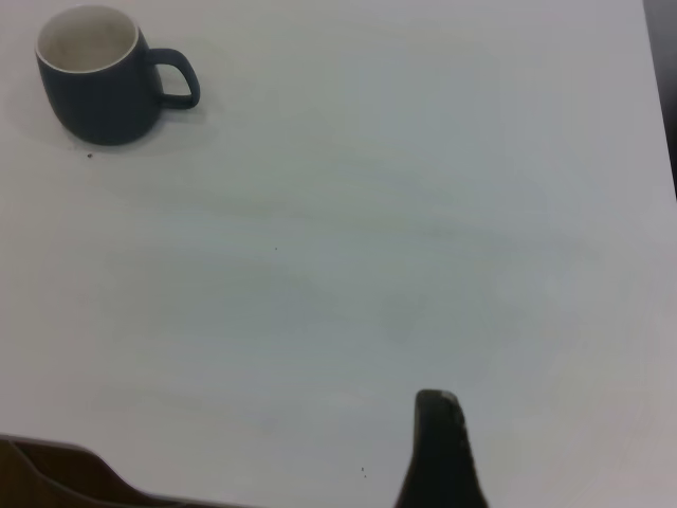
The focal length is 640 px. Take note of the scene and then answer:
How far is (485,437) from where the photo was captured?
1.527 feet

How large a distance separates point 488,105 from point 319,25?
18.8cm

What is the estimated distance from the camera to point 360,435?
464 mm

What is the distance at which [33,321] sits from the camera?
0.497 metres

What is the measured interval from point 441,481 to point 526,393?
0.414 metres

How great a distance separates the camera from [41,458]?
1.479 feet

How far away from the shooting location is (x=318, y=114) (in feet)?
1.971

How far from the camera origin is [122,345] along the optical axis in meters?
0.490

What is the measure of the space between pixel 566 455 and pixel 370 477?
0.461ft

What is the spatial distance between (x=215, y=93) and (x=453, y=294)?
29.3 cm

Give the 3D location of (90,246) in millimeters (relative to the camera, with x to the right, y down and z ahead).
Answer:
(-198, -11, 529)

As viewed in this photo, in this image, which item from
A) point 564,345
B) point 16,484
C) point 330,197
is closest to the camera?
point 16,484

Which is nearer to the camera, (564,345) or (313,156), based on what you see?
(564,345)

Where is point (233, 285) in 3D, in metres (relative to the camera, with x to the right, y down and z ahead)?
(-0.080, 0.021, 0.516)

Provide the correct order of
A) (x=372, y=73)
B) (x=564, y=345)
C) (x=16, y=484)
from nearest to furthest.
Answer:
(x=16, y=484), (x=564, y=345), (x=372, y=73)

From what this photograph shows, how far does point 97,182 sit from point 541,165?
15.35 inches

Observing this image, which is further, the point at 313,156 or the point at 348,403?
the point at 313,156

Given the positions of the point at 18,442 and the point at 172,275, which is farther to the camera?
the point at 172,275

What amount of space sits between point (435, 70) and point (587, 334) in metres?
0.291

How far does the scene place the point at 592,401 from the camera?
48.0cm

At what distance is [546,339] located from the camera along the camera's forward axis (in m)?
0.502

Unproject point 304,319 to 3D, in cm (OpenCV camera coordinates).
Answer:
(-2.2, 4.7, 50.4)

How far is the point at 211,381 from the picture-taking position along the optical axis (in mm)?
479
